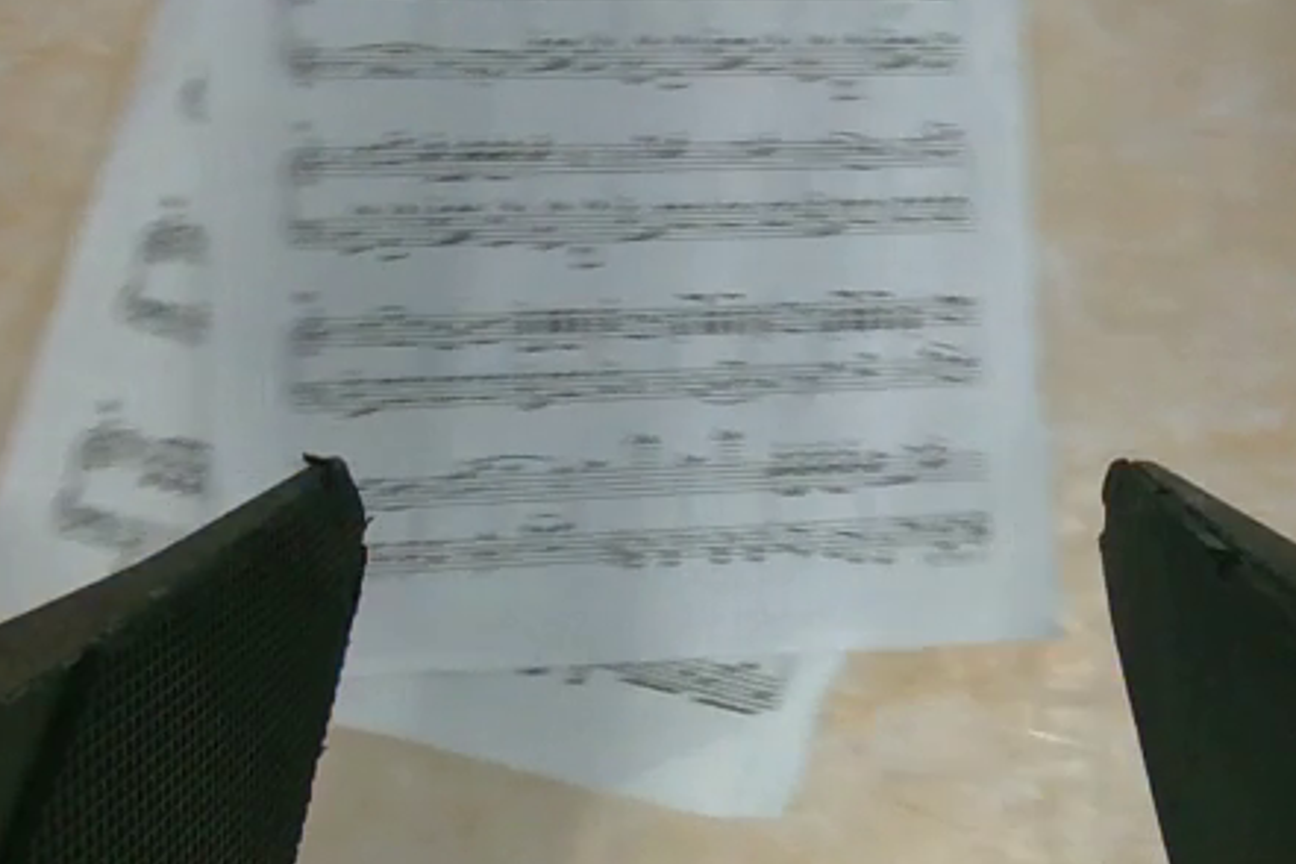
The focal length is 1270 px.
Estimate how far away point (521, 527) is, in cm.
31.9
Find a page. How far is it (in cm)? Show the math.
Location: (621, 224)
Edges: (208, 155), (1021, 110)
Apparent size = √((1021 − 208)² + (155 − 110)²) = 814 px
Real size ≈ 21.0 cm
Depth = focal length × real size ÷ apparent size = 1270 × 21.0 ÷ 814 = 32.8 cm
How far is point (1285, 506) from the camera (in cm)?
34.8
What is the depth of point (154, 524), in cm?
30.8
